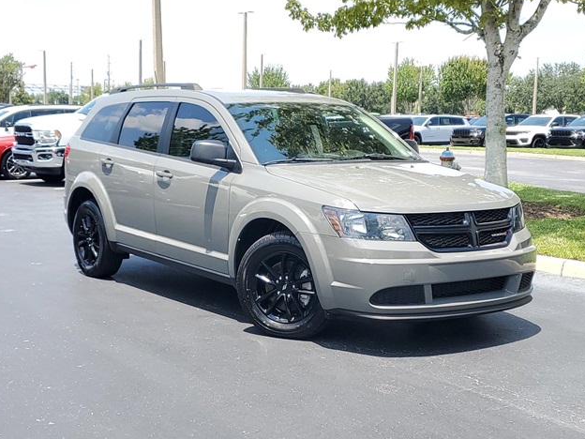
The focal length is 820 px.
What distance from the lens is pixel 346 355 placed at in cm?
555

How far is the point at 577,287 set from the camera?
797cm

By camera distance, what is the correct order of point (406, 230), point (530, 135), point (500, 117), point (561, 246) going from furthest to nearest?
point (530, 135)
point (500, 117)
point (561, 246)
point (406, 230)

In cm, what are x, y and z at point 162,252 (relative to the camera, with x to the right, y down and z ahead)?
(-112, 29, 702)

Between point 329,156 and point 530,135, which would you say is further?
point 530,135

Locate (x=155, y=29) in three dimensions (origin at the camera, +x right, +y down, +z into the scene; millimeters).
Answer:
(-3424, -4732, 20343)

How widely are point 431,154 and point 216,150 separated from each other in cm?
2610

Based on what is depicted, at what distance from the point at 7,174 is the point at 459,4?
39.4ft

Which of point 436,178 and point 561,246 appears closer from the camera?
point 436,178

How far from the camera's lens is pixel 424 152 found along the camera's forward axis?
1300 inches

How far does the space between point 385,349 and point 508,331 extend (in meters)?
1.14

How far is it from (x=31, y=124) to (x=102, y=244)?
10338mm

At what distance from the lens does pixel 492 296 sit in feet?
18.7

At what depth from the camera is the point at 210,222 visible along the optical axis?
6.45 metres

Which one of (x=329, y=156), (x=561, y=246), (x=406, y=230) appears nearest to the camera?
(x=406, y=230)

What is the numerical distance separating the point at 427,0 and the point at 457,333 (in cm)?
680

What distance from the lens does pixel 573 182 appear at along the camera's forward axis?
1910cm

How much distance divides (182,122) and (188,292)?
156 cm

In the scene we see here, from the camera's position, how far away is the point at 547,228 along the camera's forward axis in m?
10.5

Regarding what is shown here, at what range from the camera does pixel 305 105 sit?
7.12 m

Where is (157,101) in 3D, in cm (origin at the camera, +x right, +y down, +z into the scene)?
(-123, -107, 744)

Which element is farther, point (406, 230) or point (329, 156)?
point (329, 156)

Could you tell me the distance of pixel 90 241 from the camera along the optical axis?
8110 mm
